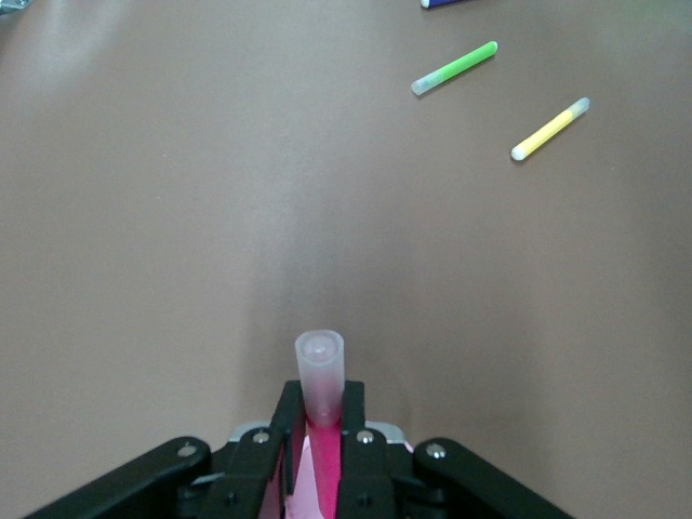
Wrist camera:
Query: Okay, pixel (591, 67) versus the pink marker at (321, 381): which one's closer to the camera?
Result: pink marker at (321, 381)
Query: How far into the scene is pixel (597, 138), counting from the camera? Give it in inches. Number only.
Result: 19.0
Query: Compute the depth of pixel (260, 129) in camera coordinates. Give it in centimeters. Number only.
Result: 43.6
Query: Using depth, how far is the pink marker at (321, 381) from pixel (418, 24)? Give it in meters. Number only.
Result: 0.521
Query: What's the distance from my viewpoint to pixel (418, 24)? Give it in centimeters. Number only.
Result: 52.4
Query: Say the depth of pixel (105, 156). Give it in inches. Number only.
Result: 15.9
